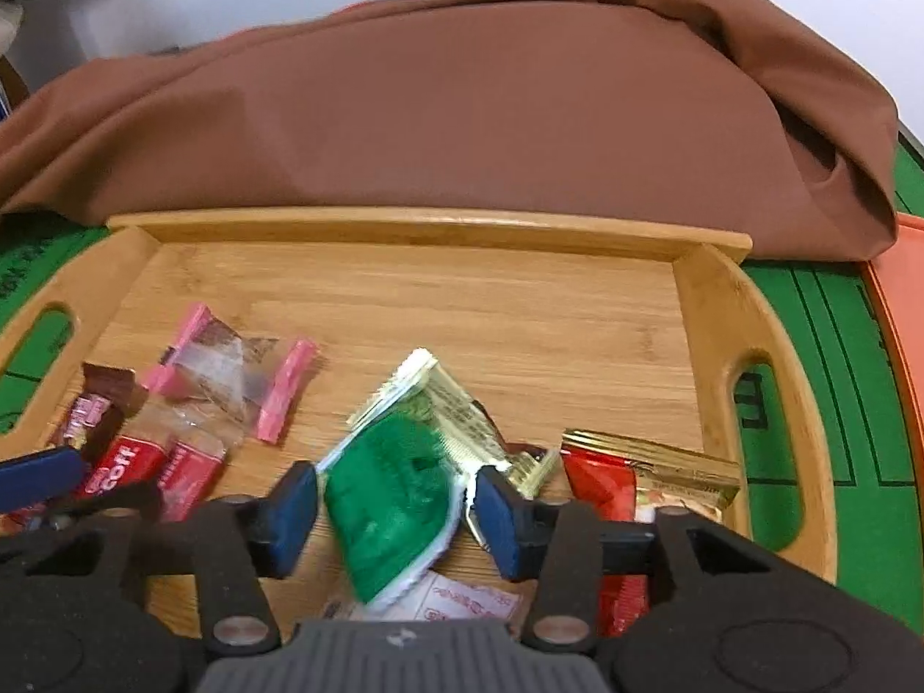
If a robot used the green snack packet near <391, 488>'s position as its estimate of where the gold packet near <668, 475> is, which way would that estimate be off in the image, right or left? -> Left
Which side of the gold packet near <668, 475>, left or right from the camera's view, can a gripper come in from sideways with no risk of bumping the green snack packet near <391, 488>? -> Right
